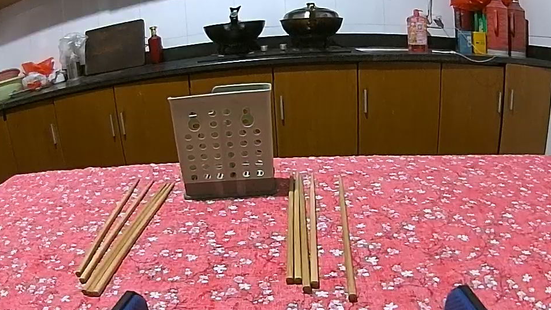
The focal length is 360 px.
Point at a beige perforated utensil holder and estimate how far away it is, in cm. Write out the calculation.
Location: (222, 130)
Endpoints: (176, 144), (272, 138)
Apparent span = √((272 − 176)² + (144 − 138)²) = 96 px
Real span ≈ 12.8 cm
Depth = focal length × real span / apparent span = 360 × 12.8 / 96 = 48.0 cm
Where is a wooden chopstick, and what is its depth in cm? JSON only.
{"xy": [129, 191], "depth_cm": 50.0}
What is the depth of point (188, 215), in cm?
43.3
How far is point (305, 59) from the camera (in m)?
1.478
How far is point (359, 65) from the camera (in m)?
1.505
